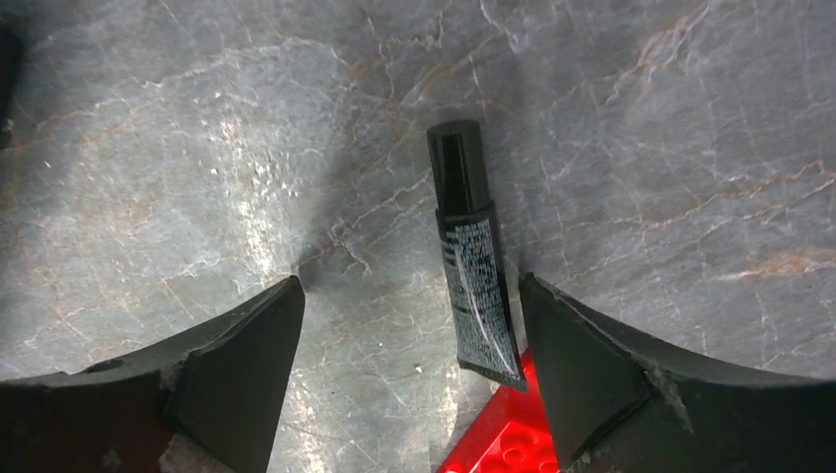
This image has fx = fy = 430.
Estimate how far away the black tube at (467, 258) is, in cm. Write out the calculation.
Physical size: about 1.8 cm
Edge pixels: (444, 263), (502, 253)
Size in the image = sqrt((502 - 444)^2 + (263 - 253)^2) = 59 px
Distance = focal length * physical size / size in the image = 430 * 1.8 / 59 = 13.1 cm
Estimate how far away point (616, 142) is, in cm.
13.1
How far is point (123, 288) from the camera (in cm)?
15.8
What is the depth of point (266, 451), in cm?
11.1
